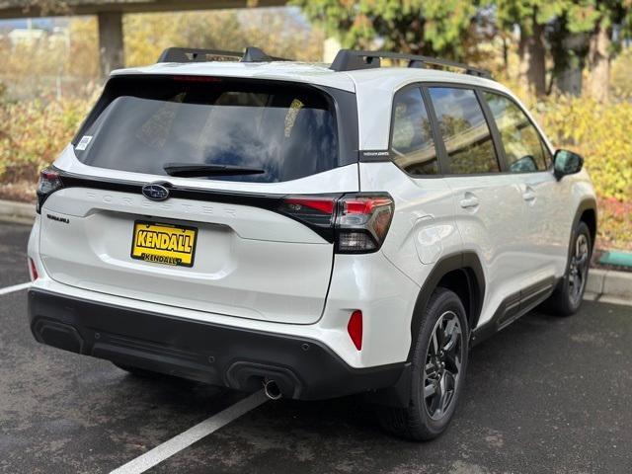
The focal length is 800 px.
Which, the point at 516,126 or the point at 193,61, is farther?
the point at 516,126

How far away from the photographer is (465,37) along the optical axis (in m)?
14.5

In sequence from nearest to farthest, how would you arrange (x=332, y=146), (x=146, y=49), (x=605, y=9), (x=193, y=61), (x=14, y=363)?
(x=332, y=146), (x=193, y=61), (x=14, y=363), (x=605, y=9), (x=146, y=49)

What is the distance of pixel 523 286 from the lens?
499 cm

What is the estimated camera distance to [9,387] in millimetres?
4520

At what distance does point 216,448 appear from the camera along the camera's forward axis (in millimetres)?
3787

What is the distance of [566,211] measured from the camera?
18.6 feet

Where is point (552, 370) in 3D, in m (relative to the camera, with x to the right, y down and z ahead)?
(1.49, 0.84, 5.07)

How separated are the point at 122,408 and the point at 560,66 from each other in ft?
41.9

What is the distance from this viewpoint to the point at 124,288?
3.60m

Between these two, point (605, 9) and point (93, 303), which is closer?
point (93, 303)

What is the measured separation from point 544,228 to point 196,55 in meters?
2.49

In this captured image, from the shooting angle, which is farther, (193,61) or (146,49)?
(146,49)

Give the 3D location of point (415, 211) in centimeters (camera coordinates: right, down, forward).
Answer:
(44, -11, 357)

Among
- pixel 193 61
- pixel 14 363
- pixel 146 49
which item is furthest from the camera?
pixel 146 49

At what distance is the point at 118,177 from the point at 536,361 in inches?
120

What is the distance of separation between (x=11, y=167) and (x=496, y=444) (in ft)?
32.6

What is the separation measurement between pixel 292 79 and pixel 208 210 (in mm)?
671

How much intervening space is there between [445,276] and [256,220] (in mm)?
1160

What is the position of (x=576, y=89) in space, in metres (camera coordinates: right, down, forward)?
(5.37, -3.05, 16.59)

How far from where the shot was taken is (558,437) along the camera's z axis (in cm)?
404

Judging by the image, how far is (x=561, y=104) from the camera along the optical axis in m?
10.1

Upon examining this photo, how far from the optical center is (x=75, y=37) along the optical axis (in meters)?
56.4
